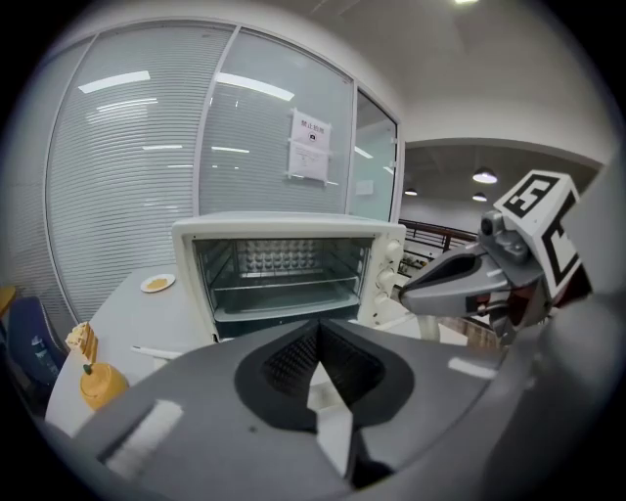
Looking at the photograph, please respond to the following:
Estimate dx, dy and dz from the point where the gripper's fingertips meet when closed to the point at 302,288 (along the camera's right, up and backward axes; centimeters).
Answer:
(-3.9, -5.6, -27.5)

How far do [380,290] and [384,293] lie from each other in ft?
0.066

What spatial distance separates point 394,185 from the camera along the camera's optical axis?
1.628m

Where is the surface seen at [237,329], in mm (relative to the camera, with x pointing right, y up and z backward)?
(-167, -177, -273)

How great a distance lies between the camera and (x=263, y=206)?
842 millimetres

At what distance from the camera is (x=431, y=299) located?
0.343 ft

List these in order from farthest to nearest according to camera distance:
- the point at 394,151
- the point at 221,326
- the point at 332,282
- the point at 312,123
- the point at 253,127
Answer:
the point at 394,151
the point at 312,123
the point at 253,127
the point at 332,282
the point at 221,326

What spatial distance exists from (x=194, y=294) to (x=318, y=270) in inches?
14.34

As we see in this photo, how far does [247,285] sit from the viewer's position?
0.379m

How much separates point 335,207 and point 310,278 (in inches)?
33.09

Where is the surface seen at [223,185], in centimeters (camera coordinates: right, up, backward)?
(-48.7, 33.5, -68.1)

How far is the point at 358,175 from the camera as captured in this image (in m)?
1.405

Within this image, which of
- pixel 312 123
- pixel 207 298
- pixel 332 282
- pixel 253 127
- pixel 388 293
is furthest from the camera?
pixel 312 123

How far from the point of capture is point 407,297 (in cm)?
12.5

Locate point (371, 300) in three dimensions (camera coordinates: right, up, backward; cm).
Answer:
(12.9, -12.1, -31.0)

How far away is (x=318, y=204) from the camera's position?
105.3cm

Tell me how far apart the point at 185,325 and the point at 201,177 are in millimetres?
692

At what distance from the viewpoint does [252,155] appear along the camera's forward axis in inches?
28.24

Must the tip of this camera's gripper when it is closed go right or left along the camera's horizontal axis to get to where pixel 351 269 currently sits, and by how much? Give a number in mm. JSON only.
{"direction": "right", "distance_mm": 85}

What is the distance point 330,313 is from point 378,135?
1947mm

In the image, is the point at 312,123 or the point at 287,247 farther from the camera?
the point at 312,123

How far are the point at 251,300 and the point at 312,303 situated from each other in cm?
13.7

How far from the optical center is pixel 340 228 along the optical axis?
23.7 centimetres

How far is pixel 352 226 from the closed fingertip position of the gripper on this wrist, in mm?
169

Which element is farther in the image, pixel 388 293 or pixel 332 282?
pixel 332 282

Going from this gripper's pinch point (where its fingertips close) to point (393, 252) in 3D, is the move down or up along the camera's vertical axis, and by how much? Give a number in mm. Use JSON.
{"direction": "up", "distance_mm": 43}

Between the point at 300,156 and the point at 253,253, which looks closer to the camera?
the point at 253,253
